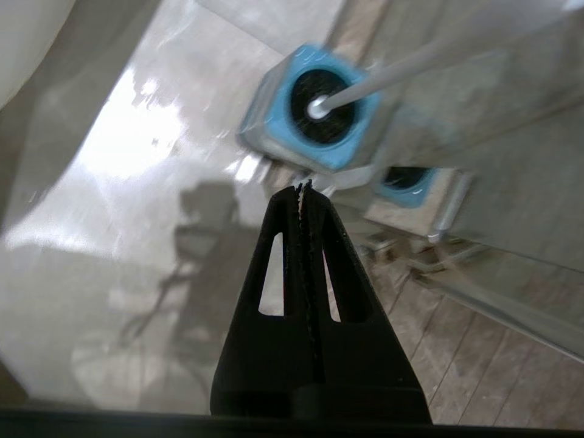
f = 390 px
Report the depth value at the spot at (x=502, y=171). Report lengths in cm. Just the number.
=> 26.8
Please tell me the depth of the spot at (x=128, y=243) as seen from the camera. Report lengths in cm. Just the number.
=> 51.7
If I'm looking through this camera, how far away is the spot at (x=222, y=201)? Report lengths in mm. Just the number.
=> 554
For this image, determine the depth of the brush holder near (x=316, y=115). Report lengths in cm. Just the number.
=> 40.5
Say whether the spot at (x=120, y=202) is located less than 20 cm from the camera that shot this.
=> no
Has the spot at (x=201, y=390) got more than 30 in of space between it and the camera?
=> no
